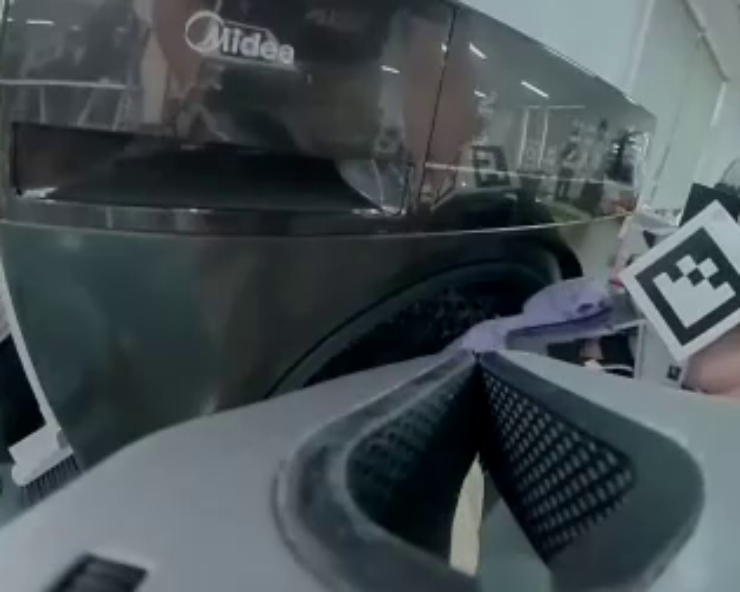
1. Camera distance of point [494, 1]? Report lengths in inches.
32.0 inches or so.
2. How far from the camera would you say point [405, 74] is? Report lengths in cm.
Close to 14.6 centimetres.
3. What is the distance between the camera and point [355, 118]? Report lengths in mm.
Around 151 millimetres.
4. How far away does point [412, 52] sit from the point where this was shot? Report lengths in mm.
The depth is 140 millimetres.
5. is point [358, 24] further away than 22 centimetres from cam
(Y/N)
N.
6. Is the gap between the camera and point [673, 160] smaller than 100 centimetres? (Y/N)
N.
